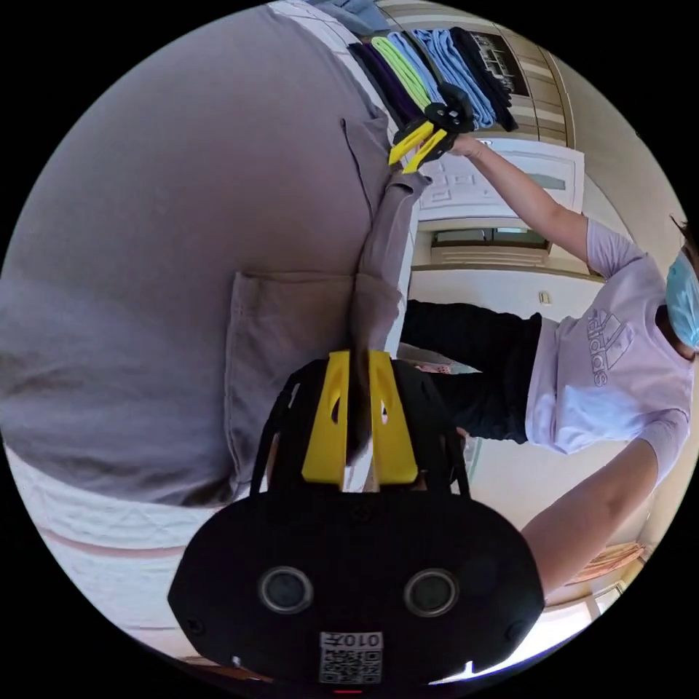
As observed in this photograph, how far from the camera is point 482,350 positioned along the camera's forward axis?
446mm

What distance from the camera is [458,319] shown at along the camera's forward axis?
0.475m
